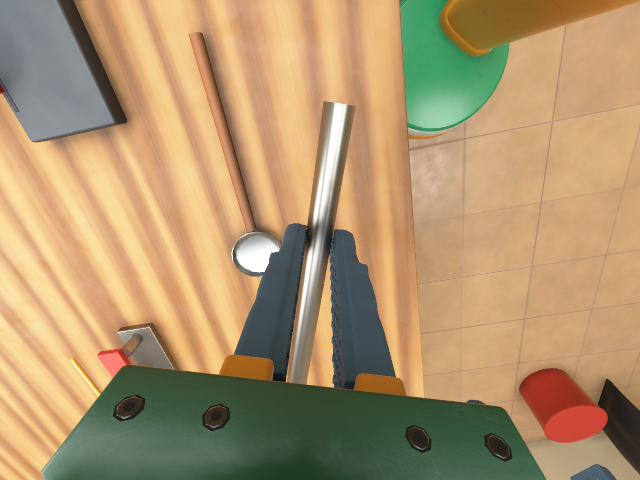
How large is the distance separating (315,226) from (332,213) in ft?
0.039

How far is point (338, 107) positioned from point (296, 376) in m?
0.179

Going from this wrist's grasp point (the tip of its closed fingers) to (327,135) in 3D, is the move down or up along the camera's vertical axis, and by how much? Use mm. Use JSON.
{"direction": "up", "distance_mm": 50}

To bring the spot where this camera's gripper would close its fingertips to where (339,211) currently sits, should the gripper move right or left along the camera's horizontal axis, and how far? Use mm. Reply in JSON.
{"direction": "right", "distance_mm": 23}

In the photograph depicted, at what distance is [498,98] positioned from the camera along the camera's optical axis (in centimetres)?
97.7

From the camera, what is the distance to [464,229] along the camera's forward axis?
118.7 centimetres

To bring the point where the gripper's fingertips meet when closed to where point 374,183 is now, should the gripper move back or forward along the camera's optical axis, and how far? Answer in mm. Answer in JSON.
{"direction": "forward", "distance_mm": 148}

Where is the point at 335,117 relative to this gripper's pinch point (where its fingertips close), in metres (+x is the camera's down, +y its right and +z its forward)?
(-0.057, 0.008, -0.035)

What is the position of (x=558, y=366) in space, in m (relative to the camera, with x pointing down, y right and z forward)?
(0.669, 1.262, 1.524)

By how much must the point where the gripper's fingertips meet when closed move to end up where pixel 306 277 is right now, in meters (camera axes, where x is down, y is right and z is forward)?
(0.023, -0.007, 0.005)

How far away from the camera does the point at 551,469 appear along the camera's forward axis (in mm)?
1663

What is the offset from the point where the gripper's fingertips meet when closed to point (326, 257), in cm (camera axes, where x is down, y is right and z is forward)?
(1.0, 0.5, 0.1)

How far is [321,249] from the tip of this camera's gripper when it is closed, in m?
0.007

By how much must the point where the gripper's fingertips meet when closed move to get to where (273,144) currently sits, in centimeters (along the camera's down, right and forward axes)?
(-9.9, -4.8, 13.1)

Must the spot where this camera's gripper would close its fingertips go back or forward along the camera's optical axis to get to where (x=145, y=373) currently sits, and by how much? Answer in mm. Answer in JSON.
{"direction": "back", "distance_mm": 111}

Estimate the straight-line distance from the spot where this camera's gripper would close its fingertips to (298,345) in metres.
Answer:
0.079

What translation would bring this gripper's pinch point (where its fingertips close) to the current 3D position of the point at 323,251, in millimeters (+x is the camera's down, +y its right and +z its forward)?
(7, 3, -3)

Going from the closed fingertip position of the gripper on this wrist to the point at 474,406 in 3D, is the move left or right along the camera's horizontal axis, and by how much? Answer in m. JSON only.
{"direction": "right", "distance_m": 0.033}

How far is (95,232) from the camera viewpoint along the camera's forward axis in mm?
344
